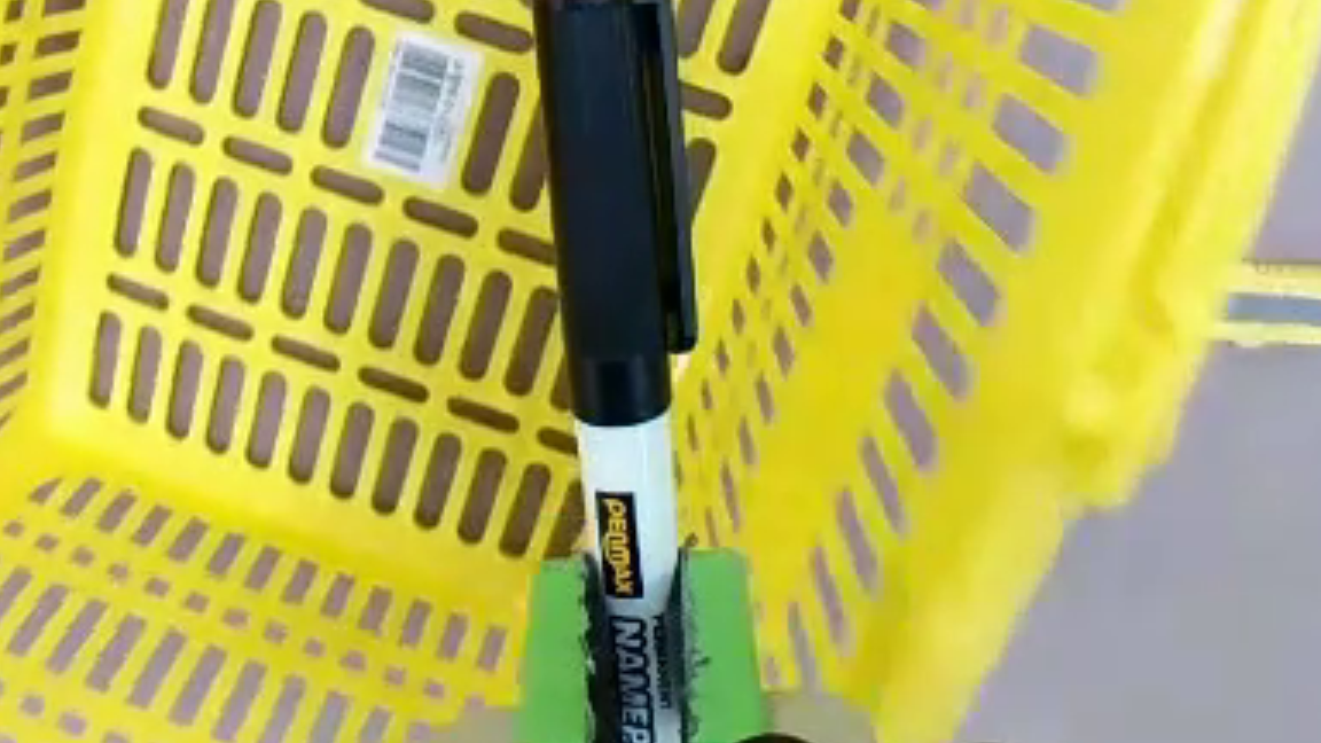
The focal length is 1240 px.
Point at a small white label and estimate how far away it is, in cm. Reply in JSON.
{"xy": [435, 73], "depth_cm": 32.9}
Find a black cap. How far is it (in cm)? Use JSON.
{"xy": [610, 91], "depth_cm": 12.8}
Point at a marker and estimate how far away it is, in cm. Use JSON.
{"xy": [617, 173], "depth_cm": 13.1}
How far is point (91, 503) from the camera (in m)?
0.357
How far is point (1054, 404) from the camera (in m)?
0.146
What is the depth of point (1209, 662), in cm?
36.6
